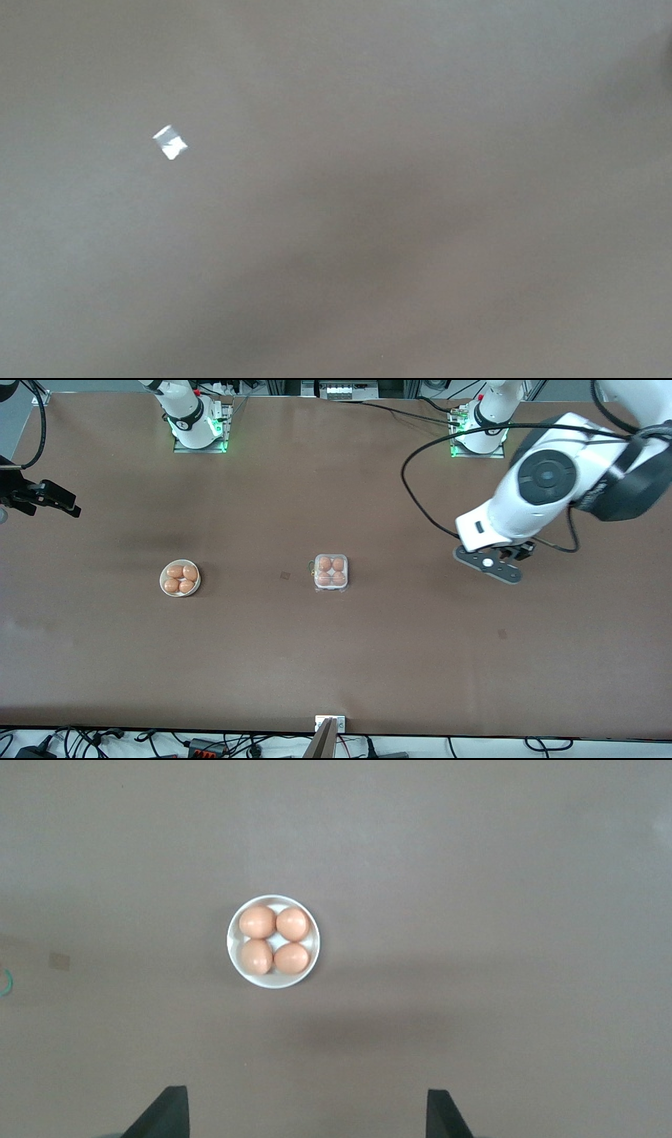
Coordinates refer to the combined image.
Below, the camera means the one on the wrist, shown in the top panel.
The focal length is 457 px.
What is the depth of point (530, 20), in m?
0.399
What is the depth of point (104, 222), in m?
0.506
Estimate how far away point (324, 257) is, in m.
0.490
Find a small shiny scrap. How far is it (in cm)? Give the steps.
Position in the image: (169, 143)
Edges: (160, 130), (179, 153)
Size in pixels = √((179 − 160)² + (153 − 130)²) = 30 px
Actual size ≈ 2.9 cm
Distance from the camera = focal length × actual size ÷ size in pixels = 457 × 2.9 ÷ 30 = 44.2 cm
